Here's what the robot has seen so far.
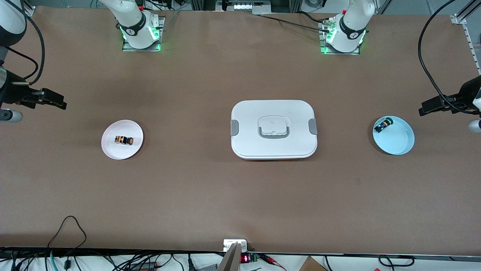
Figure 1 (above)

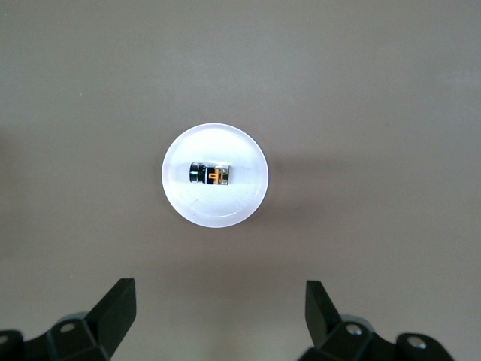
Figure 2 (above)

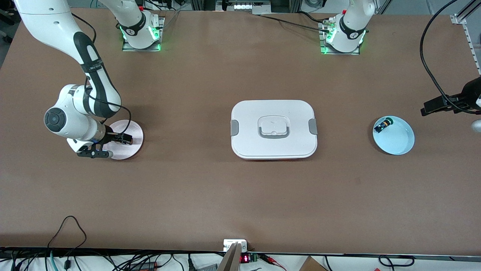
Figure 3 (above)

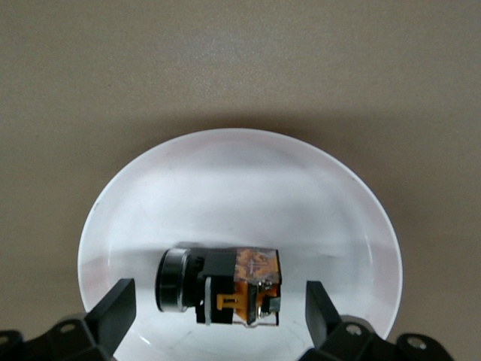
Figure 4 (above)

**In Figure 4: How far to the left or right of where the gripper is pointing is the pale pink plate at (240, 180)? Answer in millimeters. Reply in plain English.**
Best guess: 10 mm to the right.

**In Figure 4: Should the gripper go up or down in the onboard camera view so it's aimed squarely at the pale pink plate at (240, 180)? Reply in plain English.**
Up from the camera's view.

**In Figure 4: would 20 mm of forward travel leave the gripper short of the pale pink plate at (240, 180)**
nope

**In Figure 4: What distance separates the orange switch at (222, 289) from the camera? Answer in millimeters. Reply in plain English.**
Estimated at 149 mm.

